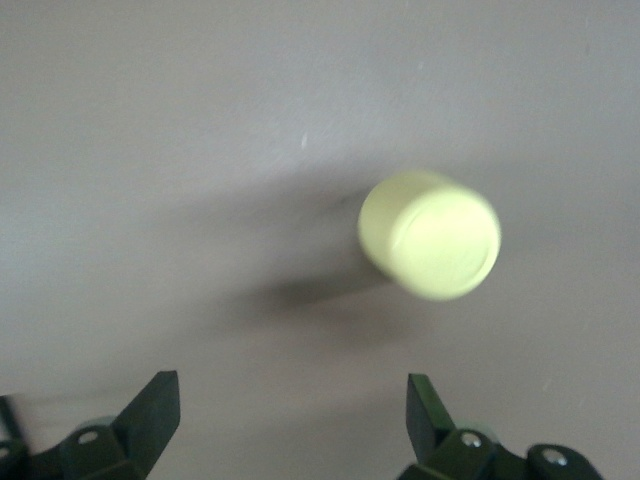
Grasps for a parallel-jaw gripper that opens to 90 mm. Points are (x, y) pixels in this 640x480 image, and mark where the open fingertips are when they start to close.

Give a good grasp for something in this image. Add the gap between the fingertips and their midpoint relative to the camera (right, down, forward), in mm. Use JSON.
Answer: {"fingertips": [[384, 288], [464, 173]], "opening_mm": 80, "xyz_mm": [58, -5, 223]}

